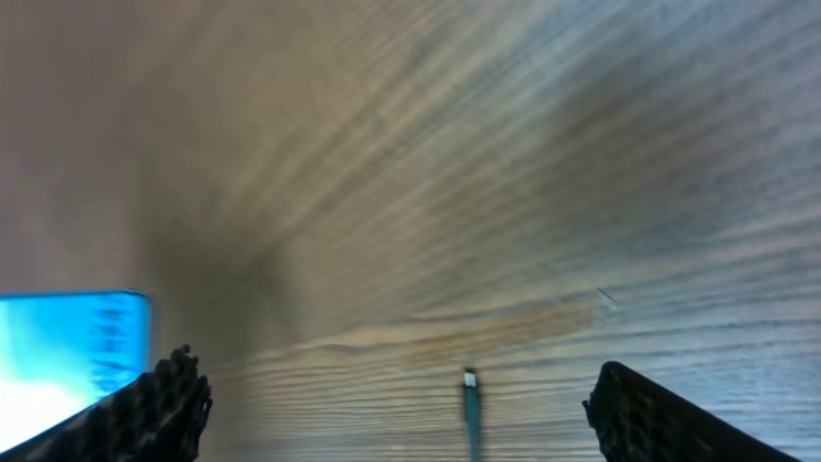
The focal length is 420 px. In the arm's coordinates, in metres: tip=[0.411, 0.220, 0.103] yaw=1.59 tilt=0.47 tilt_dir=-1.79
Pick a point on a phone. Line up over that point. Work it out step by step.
Phone: pixel (75, 340)
Spot straight below the gripper: (518, 237)
Gap right in the image ≈ -0.160 m
Gap up in the image ≈ -0.039 m
Image right, in the arm's axes = (cos(yaw), sin(yaw)) = (cos(1.59), sin(1.59)) = (-0.019, 1.000)
Image up, in the arm's axes = (-sin(yaw), cos(yaw)) = (-1.000, -0.019)
Move = gap right · image right + gap up · image up = -0.160 · (-0.019, 1.000) + (-0.039) · (-1.000, -0.019) = (0.042, -0.159) m
Target = tip + move = (0.411, 0.220) + (0.042, -0.159) = (0.453, 0.061) m
Distance to move = √(0.042² + (-0.159)²) = 0.164 m
Lined up before the move (within 0.02 m)? 0.164 ≥ 0.02, so no
